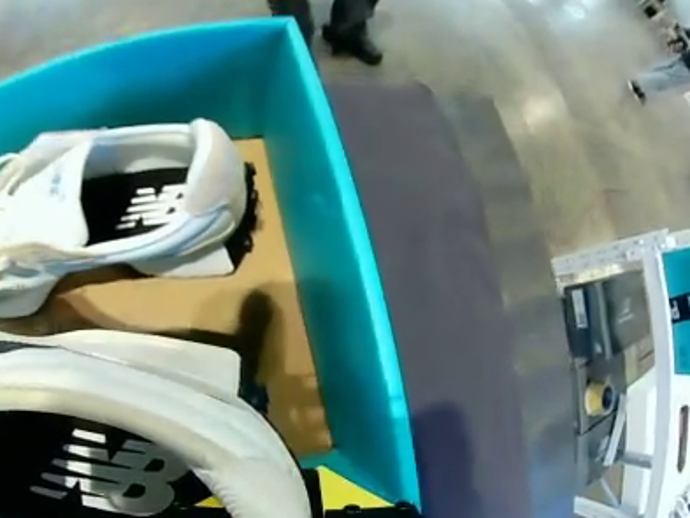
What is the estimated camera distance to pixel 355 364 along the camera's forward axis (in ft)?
0.658

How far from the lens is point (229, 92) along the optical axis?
9.45 inches

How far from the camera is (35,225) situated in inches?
5.76

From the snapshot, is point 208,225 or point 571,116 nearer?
point 208,225

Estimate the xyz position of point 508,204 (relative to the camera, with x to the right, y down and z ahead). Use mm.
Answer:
(192, -71, 406)

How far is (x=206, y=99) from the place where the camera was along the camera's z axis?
0.783ft

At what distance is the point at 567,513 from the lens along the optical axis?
356 mm

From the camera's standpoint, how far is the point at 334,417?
0.262 meters

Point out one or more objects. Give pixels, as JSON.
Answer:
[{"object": "shoe", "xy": [44, 413]}]

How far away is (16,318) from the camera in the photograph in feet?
0.701

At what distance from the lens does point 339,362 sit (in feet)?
0.745

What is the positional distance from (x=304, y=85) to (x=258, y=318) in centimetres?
17.7

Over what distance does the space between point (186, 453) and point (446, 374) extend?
30.3 cm

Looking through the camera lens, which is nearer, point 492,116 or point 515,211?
point 515,211

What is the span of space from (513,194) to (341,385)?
321mm

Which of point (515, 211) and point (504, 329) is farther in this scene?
point (515, 211)

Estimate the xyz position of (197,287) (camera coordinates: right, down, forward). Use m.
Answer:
(-0.114, 0.019, 0.272)

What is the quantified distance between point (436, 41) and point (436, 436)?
73.98 inches
